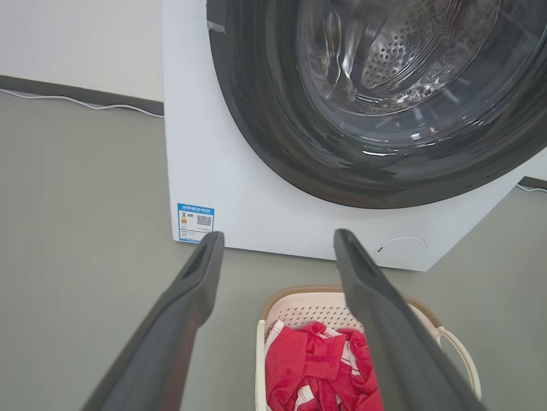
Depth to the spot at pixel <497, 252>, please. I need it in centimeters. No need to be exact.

~81 cm

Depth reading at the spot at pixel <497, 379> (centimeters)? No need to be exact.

~50 cm

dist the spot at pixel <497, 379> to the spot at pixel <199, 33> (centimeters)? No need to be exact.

~77 cm

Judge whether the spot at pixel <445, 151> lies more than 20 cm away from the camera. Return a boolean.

true

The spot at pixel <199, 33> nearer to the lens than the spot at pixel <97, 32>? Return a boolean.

true

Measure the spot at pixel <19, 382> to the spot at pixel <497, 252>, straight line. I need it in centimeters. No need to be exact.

~113 cm

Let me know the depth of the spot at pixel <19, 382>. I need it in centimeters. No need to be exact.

~36 cm

